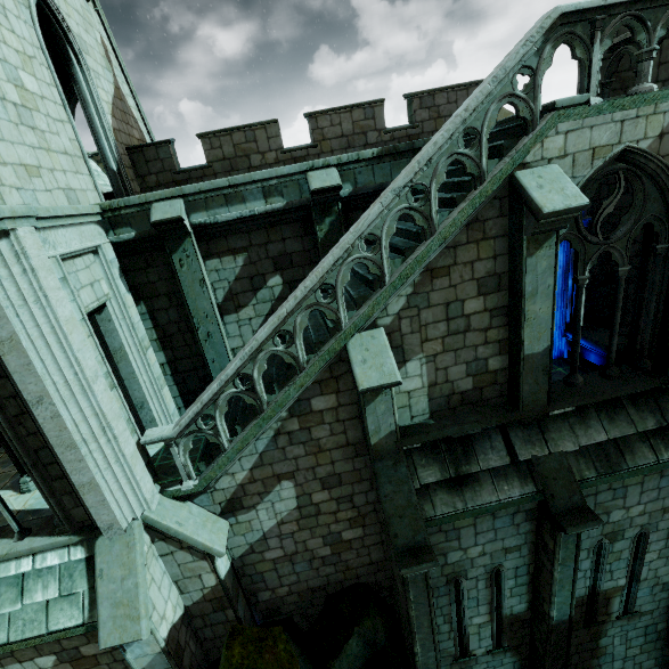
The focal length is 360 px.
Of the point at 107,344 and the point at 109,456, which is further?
the point at 107,344

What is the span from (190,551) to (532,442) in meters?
7.16

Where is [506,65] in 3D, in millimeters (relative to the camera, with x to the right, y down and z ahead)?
(2494, -3911, 5440)

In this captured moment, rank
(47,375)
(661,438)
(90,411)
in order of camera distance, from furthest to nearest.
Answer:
(661,438)
(90,411)
(47,375)

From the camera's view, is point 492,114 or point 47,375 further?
point 492,114

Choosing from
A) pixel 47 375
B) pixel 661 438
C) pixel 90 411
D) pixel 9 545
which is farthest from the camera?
pixel 661 438

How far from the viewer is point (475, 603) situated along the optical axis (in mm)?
8471

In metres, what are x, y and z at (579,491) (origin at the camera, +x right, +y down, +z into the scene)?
(4.70, 3.03, 7.12)

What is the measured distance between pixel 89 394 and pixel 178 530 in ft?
10.2

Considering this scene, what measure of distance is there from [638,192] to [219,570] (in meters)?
10.7

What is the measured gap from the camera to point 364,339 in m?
6.68

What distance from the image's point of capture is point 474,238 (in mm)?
6506

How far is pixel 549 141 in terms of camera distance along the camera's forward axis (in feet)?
19.5

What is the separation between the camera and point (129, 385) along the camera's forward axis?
8.09 m

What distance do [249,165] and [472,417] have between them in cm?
934

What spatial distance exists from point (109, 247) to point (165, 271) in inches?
46.3

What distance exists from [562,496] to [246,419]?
6.29 m

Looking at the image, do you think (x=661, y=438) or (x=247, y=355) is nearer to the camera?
(x=247, y=355)

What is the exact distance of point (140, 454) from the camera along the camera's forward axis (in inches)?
277

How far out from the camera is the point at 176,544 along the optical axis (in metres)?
6.97

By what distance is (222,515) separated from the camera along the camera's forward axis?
777 centimetres

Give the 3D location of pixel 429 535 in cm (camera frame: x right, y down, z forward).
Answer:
(192, 410, 746)

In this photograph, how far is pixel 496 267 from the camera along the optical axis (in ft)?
22.1
